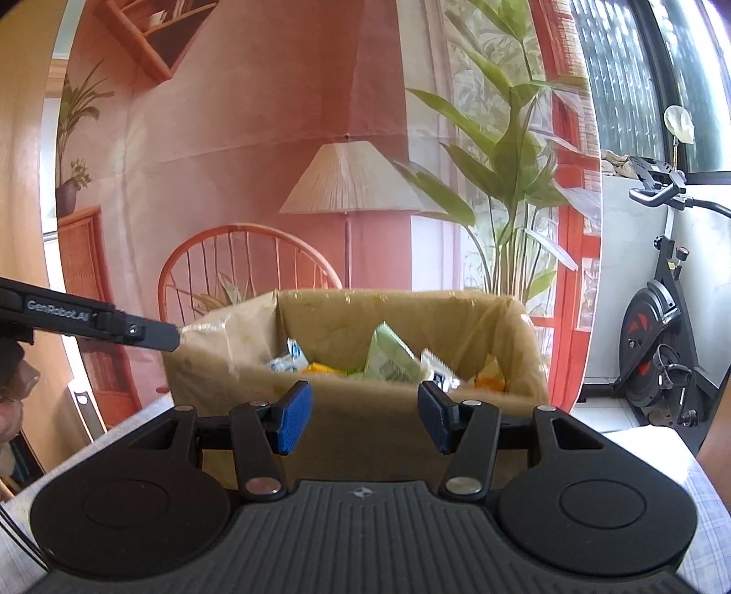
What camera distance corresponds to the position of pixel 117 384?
681 mm

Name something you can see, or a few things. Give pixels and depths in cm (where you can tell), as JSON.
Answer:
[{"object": "printed backdrop", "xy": [274, 183], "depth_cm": 55.5}, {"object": "exercise bike", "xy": [663, 343]}]

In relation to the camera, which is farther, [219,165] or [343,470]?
[219,165]

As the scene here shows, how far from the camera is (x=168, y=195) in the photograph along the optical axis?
0.57m

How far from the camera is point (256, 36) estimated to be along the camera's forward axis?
476 mm

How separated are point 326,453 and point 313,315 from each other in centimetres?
22.7

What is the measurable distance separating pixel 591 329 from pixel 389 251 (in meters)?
0.46

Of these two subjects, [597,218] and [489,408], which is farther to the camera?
[597,218]

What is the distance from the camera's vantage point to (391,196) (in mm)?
555

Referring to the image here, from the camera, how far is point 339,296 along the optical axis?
0.41 metres

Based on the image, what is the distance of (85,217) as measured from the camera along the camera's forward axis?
57.6 cm

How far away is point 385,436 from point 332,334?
234mm

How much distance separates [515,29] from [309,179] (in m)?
0.50

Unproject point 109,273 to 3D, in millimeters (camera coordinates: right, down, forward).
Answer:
(-560, -68, 612)

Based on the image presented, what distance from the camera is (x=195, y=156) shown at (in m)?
0.55

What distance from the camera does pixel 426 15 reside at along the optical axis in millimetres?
454

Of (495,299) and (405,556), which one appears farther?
(495,299)

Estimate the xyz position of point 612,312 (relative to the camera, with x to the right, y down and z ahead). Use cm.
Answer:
(120.0, 4.2, 131.8)
